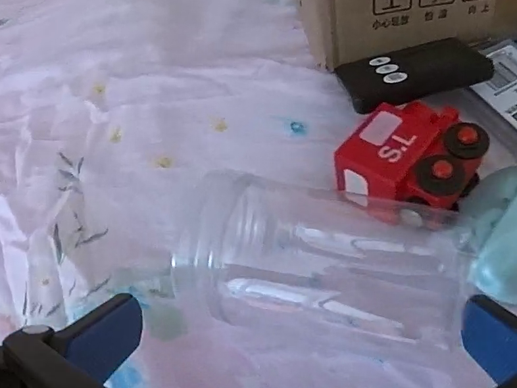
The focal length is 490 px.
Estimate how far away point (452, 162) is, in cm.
17.8
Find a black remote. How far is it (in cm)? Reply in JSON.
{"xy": [408, 74], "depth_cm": 21.5}
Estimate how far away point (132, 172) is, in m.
0.222
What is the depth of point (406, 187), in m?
0.178
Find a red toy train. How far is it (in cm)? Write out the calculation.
Pixel: (415, 154)
Edge pixels: (345, 140), (480, 163)
Size in pixels = √((480 − 345)² + (163 − 140)²) = 137 px
Physical size ≈ 5.4 cm
Distance = focal length × physical size / size in pixels = 490 × 5.4 / 137 = 19.3 cm
